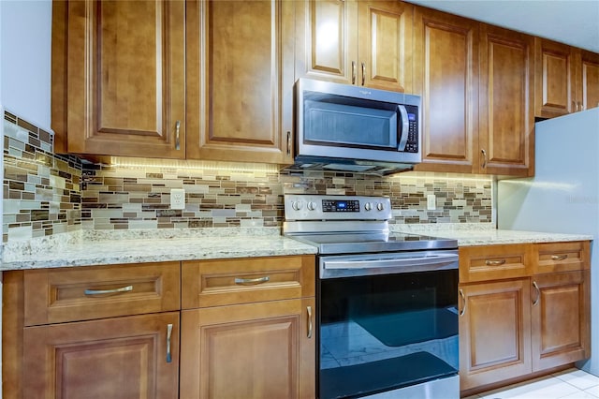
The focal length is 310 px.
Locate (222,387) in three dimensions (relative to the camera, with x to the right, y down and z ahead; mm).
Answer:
(-294, 715, 1182)

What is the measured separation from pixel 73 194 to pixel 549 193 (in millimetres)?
2844

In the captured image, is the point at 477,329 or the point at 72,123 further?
the point at 477,329

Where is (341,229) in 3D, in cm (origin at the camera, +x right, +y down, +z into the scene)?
(26, 18, 192)

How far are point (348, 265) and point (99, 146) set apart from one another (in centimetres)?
118

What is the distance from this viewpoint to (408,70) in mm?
1826

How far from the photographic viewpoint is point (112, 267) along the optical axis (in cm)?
106

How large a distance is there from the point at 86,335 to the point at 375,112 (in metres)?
1.57

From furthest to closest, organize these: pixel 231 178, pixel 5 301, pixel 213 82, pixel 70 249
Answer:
pixel 231 178, pixel 213 82, pixel 70 249, pixel 5 301

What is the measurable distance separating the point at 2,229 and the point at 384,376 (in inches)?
61.7

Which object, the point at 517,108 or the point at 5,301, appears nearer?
the point at 5,301

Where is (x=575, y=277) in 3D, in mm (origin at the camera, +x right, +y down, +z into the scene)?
(1663, 472, 1871)

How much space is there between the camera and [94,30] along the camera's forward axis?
4.32 feet

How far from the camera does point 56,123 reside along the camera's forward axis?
129 centimetres

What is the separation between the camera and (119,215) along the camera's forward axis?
62.9 inches

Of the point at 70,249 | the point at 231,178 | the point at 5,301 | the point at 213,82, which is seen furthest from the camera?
the point at 231,178

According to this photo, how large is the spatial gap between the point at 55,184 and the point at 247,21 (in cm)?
113

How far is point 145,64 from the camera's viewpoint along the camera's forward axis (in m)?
1.37

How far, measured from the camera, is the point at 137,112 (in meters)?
1.37

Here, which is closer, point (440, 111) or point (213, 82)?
point (213, 82)

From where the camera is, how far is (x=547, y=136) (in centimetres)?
209

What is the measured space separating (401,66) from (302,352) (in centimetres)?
161

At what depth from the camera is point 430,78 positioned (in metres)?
1.88
